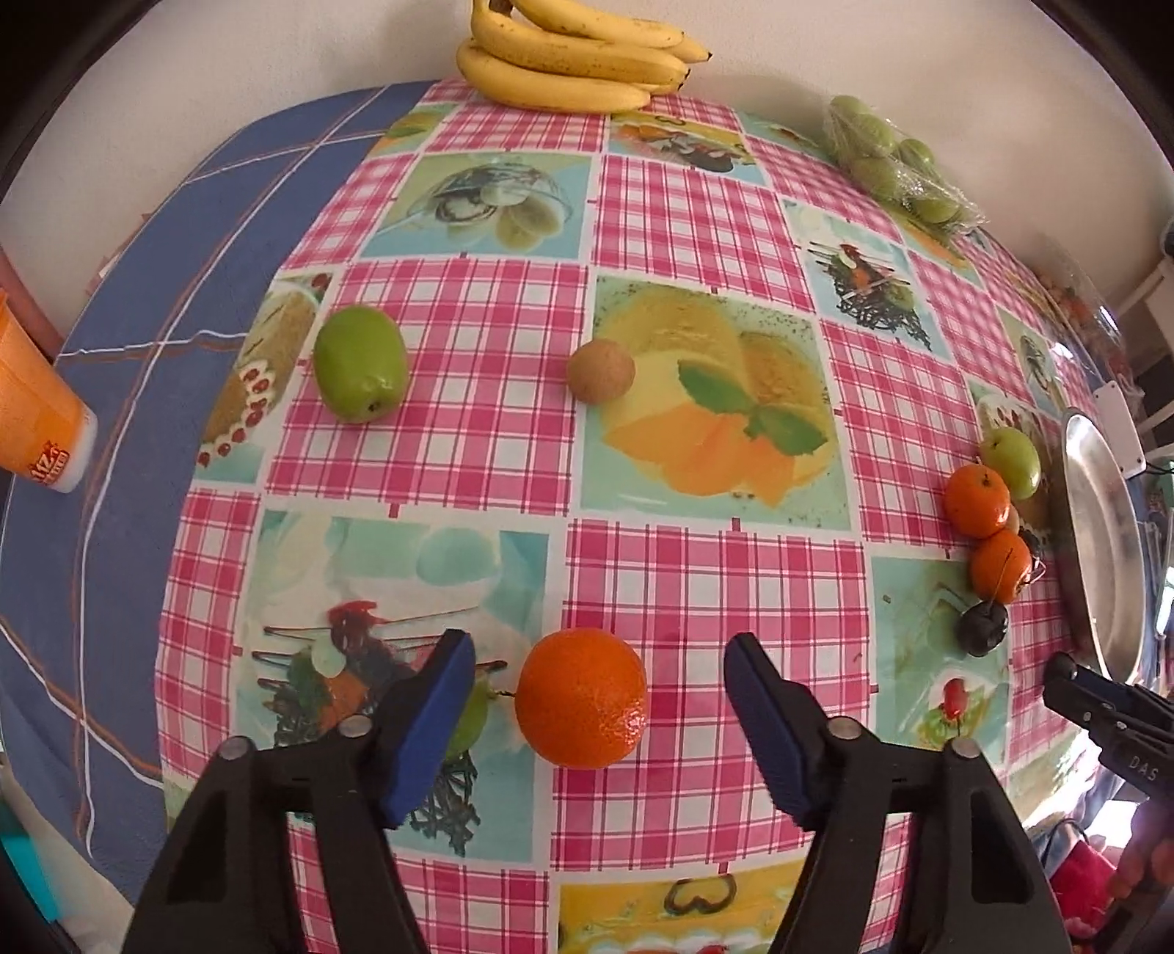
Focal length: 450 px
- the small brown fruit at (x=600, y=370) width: 26 mm
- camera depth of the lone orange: 107 mm
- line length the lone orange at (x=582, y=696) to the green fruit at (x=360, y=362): 130 mm
